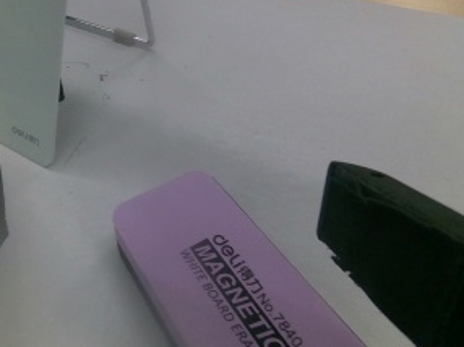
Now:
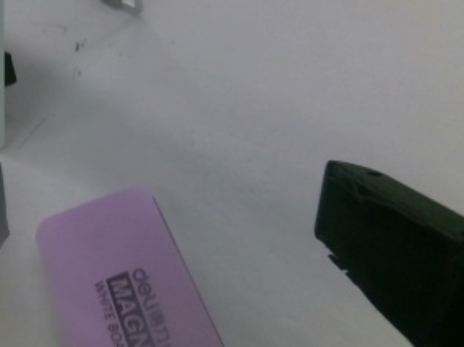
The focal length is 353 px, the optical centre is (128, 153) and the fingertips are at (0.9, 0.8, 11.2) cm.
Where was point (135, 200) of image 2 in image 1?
[198, 180]
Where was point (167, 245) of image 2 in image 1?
[237, 213]
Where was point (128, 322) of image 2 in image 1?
[221, 280]
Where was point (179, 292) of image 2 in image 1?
[259, 249]
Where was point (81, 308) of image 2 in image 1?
[173, 274]
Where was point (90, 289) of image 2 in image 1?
[177, 257]
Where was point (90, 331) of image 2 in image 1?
[186, 292]
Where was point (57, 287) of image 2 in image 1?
[145, 260]
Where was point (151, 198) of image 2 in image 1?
[212, 178]
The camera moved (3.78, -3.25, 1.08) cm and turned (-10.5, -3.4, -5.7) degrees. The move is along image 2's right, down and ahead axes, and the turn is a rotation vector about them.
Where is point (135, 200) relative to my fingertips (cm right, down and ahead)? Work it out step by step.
In image 1: (198, 180)
Lens distortion: small
With the camera's turn undone = (198, 180) rotated by (10.5, 3.4, 5.7) degrees = (220, 123)
Shift in x = 220 − 135 = 85 px
Pixels from centre = 220 − 128 = 92 px
Depth = (focal length × move right − pixels from centre × move ahead) ÷ shift = (353 × 3.78 − 92 × 1.08) ÷ 85 = (1334.34 − 99.36) ÷ 85 = 1234.98 ÷ 85 = 14.5 cm
Right of the camera = (x − centre x) × depth ÷ focal length = (135 − 128) × 14.5 ÷ 353 = 0.3 cm
Down from the camera = (y − centre y) × depth ÷ focal length = (200 − 153) × 14.5 ÷ 353 = 1.9 cm
From the fingertips = (right, down, depth) − fingertips = (0.3, 1.9, 14.5) − (0.9, 0.8, 11.2) = (-0.6, 1.1, 3.3) cm
Between the fingers? no
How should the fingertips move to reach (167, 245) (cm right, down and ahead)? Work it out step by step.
In image 1: (237, 213)
Lens distortion: small
With the camera's turn undone = (237, 213) rotated by (10.5, 3.4, 5.7) degrees = (255, 160)
Shift in x = 255 − 167 = 88 px
Pixels from centre = 255 − 128 = 127 px
Depth = (focal length × move right − pixels from centre × move ahead) ÷ shift = (353 × 3.78 − 127 × 1.08) ÷ 88 = (1334.34 − 137.16) ÷ 88 = 1197.18 ÷ 88 = 13.6 cm
Right of the camera = (x − centre x) × depth ÷ focal length = (167 − 128) × 13.6 ÷ 353 = 1.5 cm
Down from the camera = (y − centre y) × depth ÷ focal length = (245 − 153) × 13.6 ÷ 353 = 3.5 cm
From the fingertips = (right, down, depth) − fingertips = (1.5, 3.5, 13.6) − (0.9, 0.8, 11.2) = (0.6, 2.7, 2.4) cm
Between the fingers? no
